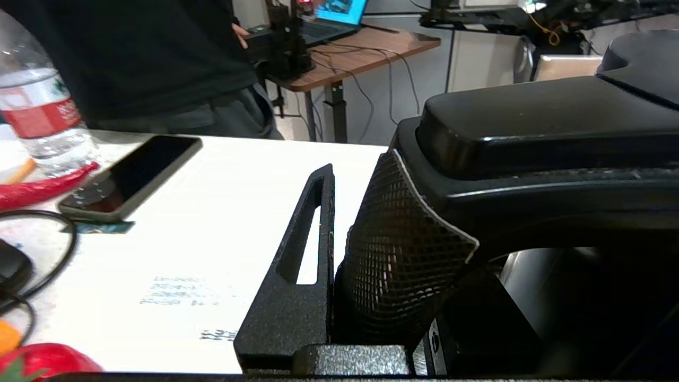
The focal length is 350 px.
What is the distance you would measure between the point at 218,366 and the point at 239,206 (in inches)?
6.57

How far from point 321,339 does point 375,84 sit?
1.512m

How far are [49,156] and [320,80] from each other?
570 millimetres

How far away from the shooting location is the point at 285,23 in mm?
772

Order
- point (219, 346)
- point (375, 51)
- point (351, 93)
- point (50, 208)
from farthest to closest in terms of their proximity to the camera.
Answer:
1. point (351, 93)
2. point (375, 51)
3. point (50, 208)
4. point (219, 346)

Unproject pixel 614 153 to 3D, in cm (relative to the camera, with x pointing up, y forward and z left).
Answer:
(0.6, 4.7, -3.8)

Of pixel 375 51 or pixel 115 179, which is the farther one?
pixel 375 51

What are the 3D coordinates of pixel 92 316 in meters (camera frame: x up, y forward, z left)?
(-0.089, 0.254, 0.184)

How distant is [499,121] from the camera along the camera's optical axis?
0.165 ft

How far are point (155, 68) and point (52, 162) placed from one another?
198mm

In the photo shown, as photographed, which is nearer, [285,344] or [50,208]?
[285,344]

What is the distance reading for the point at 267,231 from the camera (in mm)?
326

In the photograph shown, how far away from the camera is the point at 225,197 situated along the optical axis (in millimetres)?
367

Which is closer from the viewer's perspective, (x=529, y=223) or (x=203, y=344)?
(x=529, y=223)

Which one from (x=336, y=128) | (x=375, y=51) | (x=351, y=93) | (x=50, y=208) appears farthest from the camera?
(x=351, y=93)

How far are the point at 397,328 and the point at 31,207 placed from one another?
452 millimetres

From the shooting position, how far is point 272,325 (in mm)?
70

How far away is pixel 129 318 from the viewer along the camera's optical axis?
250 millimetres

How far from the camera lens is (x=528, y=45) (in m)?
1.071

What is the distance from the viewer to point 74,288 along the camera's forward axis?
27.6 cm

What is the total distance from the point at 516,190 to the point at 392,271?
0.025m

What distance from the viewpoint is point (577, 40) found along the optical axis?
1022mm

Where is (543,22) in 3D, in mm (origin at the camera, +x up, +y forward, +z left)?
(502, 988, -586)
